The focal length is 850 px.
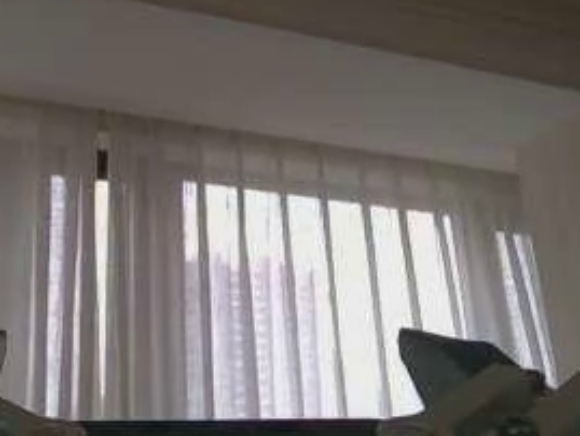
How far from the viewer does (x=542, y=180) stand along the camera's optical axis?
293.8cm

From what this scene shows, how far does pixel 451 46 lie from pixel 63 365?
4.823 feet

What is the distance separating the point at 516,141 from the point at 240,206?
97.7 cm

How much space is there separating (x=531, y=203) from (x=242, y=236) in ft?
3.173

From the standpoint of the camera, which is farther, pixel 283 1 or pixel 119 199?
pixel 119 199

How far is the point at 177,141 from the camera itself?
2998 millimetres

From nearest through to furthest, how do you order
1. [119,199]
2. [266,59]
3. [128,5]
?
[128,5], [266,59], [119,199]

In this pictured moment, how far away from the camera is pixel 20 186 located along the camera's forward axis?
8.640 feet

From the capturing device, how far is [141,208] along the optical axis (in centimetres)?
285.0

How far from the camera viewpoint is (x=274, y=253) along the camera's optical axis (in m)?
3.056

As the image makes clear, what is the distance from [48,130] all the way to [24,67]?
0.392m

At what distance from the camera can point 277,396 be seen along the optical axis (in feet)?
9.491

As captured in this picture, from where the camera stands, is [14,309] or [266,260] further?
[266,260]

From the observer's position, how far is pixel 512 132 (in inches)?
117.53

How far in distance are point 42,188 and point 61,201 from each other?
7.6cm

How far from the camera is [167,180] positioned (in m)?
2.929

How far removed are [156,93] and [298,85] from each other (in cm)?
43.8

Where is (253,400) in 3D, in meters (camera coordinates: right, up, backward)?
(-0.126, -0.591, -2.846)

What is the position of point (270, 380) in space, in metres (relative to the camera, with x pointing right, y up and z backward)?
(-0.071, -0.536, -2.900)

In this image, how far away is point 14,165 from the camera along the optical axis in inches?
103.87

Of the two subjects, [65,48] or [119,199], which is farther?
[119,199]

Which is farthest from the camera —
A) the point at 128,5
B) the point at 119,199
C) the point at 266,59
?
the point at 119,199

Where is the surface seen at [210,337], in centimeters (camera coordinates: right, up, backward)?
(-26.7, -39.1, -283.8)
